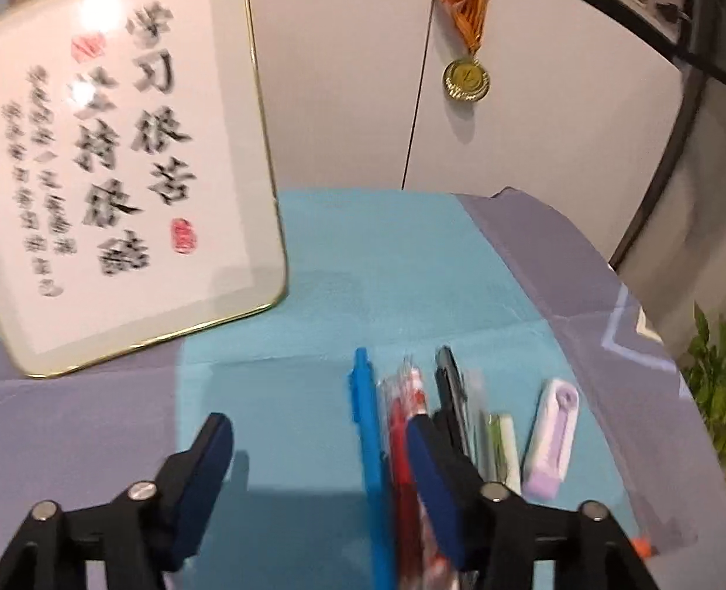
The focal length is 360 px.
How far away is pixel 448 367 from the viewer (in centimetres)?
19.8

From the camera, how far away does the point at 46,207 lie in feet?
0.44

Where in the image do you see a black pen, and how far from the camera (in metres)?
[453, 393], 0.186 metres

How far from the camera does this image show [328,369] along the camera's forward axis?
0.20 m

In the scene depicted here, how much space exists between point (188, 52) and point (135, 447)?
0.21 meters

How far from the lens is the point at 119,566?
41 mm

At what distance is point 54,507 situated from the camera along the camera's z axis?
0.05 meters

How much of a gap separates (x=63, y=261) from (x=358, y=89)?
0.41 metres

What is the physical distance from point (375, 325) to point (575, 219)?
59.1cm

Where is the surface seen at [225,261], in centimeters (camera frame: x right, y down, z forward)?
(-7.8, -2.0, 19.6)

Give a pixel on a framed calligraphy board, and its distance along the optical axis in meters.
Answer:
[113,159], 0.147 meters

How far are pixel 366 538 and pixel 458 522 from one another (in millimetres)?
90

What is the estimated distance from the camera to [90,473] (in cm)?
12.6

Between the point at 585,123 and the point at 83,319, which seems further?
the point at 585,123

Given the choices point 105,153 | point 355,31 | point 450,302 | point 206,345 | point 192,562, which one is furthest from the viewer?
point 355,31

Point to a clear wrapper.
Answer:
(409, 493)

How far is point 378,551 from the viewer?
0.13 metres

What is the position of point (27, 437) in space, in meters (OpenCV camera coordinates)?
(-0.192, 0.077, 0.125)

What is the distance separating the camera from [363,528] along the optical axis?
0.14m

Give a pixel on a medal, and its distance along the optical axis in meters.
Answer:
[465,78], 0.408 meters

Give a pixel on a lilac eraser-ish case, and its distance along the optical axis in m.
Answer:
(555, 440), 0.165 m

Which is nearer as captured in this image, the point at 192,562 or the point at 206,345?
the point at 192,562

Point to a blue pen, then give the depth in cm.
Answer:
(371, 475), 15.4 cm
